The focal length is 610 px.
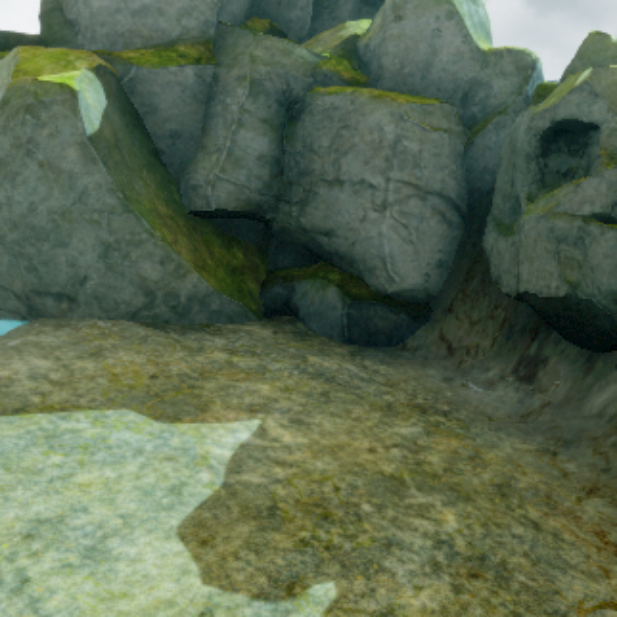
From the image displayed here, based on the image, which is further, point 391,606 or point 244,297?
point 244,297

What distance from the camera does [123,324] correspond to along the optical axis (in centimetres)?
1388

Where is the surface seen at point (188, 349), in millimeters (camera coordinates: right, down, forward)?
(-2372, 852, 12854)

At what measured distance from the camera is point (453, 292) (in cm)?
1480

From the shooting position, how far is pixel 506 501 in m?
8.36

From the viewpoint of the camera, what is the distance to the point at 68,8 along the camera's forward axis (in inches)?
635

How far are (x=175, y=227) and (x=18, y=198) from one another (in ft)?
10.7

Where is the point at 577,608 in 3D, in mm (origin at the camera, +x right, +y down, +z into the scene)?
(2919, 3248, 6304)

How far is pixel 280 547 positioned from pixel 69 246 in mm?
9127

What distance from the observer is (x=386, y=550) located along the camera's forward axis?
6.96 meters

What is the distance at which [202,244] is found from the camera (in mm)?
15702

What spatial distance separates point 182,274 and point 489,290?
712cm

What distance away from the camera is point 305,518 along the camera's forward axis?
7432 millimetres

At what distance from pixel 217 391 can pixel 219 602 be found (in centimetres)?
520

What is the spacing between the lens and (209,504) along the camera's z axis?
7496mm

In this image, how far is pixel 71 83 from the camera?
13.6m

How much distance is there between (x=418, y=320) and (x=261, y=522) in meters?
8.52

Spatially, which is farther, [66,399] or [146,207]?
[146,207]

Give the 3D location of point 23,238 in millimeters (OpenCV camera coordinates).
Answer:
(-5832, -1443, 13557)

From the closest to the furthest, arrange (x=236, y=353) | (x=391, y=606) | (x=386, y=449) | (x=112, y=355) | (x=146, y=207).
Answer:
(x=391, y=606), (x=386, y=449), (x=112, y=355), (x=236, y=353), (x=146, y=207)

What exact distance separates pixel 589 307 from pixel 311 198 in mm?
7699

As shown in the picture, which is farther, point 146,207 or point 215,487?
point 146,207

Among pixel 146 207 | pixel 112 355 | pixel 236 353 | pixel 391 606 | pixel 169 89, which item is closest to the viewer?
pixel 391 606
